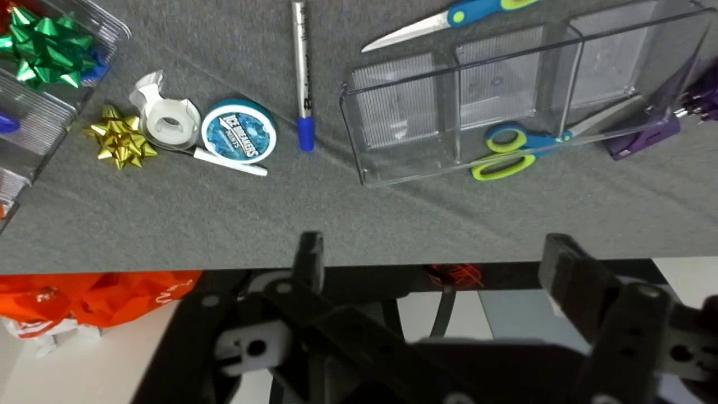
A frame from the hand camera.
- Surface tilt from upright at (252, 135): 89°
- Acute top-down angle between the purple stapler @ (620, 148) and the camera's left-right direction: 34°
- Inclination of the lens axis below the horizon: 42°
